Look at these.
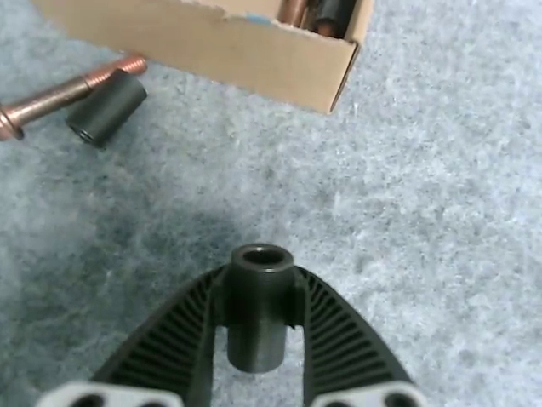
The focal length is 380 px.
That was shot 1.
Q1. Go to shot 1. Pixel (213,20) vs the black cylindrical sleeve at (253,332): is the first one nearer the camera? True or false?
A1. false

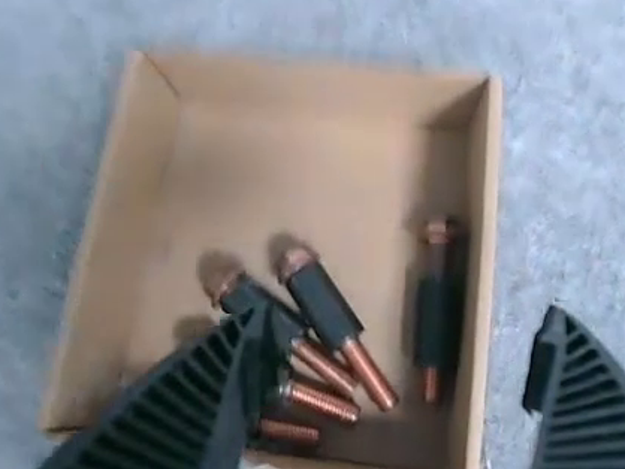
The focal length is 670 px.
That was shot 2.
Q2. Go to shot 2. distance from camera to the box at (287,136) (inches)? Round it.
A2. 12

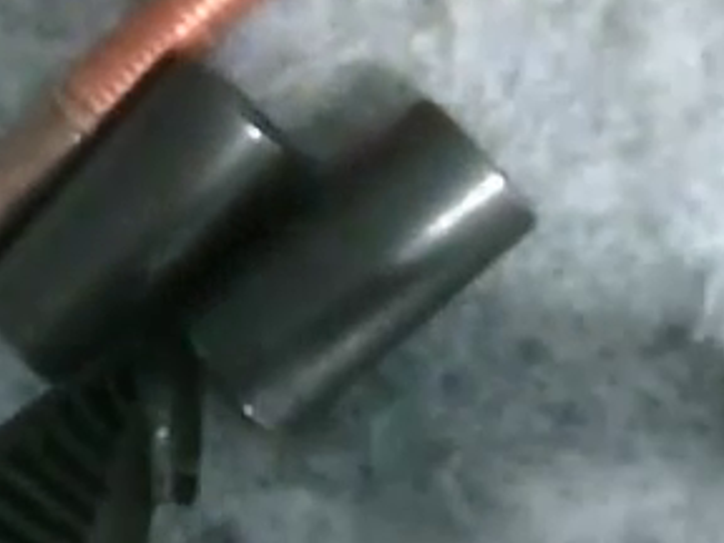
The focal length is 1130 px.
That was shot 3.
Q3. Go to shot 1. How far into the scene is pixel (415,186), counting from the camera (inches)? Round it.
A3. 7

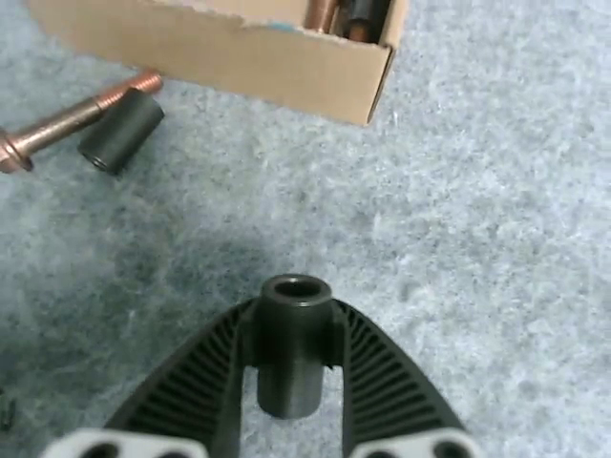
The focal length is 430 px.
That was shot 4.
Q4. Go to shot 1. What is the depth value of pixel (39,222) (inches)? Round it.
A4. 7

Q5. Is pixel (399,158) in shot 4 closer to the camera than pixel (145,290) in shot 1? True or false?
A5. false

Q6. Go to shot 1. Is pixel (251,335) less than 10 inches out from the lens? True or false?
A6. true

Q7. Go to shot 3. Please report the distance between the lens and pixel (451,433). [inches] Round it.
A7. 5

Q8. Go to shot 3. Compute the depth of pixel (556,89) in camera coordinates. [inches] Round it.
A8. 5

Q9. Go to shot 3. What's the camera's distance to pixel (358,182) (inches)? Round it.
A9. 4

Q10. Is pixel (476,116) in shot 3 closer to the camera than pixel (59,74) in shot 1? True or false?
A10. true

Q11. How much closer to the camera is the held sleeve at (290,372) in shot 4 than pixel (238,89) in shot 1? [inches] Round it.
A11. 3

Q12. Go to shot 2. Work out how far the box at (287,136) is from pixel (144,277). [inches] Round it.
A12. 4

